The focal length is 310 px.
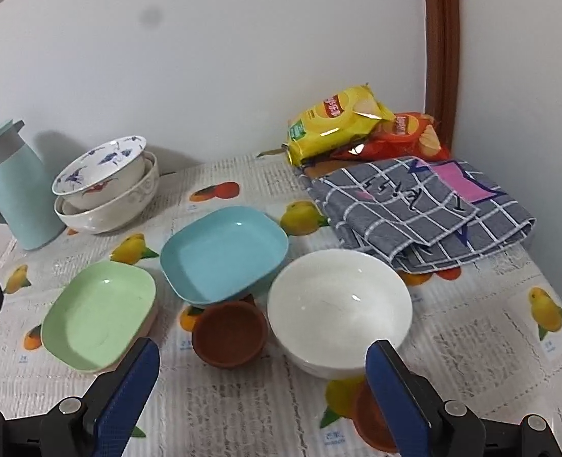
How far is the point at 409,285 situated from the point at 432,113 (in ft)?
1.580

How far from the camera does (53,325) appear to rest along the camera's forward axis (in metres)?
0.293

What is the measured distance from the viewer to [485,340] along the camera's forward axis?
25.4 centimetres

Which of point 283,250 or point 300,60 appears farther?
point 300,60

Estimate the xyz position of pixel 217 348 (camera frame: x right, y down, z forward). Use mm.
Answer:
(-59, 111, 273)

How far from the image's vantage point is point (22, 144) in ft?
1.315

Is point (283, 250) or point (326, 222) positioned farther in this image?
point (326, 222)

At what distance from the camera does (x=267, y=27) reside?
1.583 feet

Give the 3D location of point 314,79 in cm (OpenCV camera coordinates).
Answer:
(6.7, -28.8, 55.7)

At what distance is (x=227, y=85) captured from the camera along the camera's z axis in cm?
53.2

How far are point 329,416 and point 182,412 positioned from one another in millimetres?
131

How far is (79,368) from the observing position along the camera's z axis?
0.258m

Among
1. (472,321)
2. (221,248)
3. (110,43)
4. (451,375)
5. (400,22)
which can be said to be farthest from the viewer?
(400,22)

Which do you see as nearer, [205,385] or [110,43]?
[205,385]

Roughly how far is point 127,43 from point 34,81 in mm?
202

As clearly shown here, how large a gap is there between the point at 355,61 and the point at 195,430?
2.105 ft

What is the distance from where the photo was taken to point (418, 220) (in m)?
0.356

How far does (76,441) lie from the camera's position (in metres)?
0.051

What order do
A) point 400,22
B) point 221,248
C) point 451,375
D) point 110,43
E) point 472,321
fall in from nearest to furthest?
point 451,375 → point 472,321 → point 221,248 → point 110,43 → point 400,22

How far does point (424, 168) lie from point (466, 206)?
0.266ft

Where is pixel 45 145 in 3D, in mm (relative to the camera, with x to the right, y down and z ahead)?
(-469, -182, 488)

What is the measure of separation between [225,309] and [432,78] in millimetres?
623

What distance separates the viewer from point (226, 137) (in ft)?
1.936
